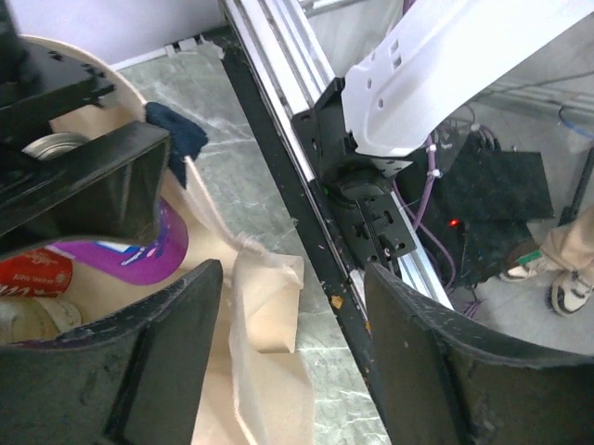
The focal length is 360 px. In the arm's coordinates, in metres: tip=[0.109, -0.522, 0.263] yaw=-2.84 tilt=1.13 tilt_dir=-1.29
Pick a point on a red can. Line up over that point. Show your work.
Red can: pixel (38, 273)
Going straight down, the gripper lands at: (291, 301)
Gap right in the image ≈ -0.228 m
Gap up in the image ≈ 0.021 m
Image right, in the arm's axes = (cos(yaw), sin(yaw)) = (cos(-2.84), sin(-2.84)) = (-0.955, -0.297)
Image up, in the arm's axes = (-sin(yaw), cos(yaw)) = (0.297, -0.955)
Move = gap right · image right + gap up · image up = -0.228 · (-0.955, -0.297) + 0.021 · (0.297, -0.955) = (0.224, 0.048) m
Target = tip + move = (0.109, -0.522) + (0.224, 0.048) = (0.333, -0.474) m
Length of the move = √(0.224² + 0.048²) = 0.229 m
Already lined up (within 0.02 m)? 0.229 ≥ 0.02, so no
